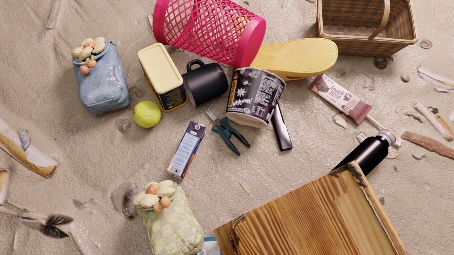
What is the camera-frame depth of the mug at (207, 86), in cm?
81.2
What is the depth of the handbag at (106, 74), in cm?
79.0
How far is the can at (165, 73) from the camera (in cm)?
79.6
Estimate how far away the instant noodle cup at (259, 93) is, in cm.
77.4
